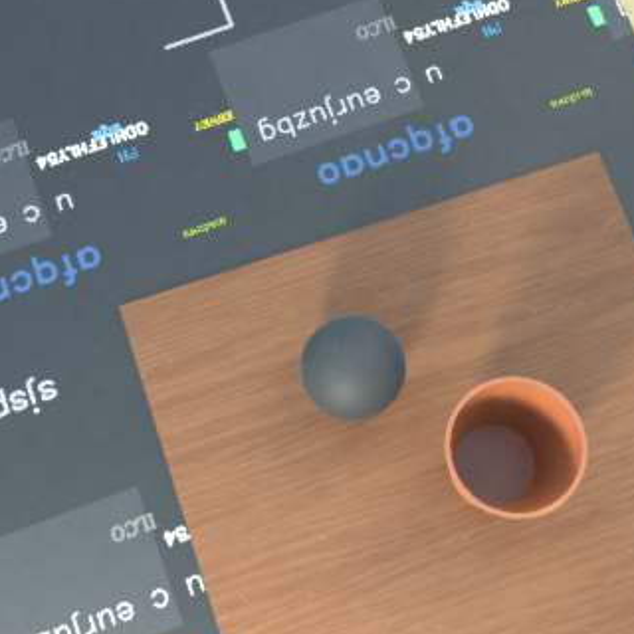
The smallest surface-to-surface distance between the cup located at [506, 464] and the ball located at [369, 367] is 1.6 inches.
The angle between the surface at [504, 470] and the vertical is 90 degrees.
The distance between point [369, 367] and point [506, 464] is 4.7 inches.
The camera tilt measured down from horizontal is 76 degrees.
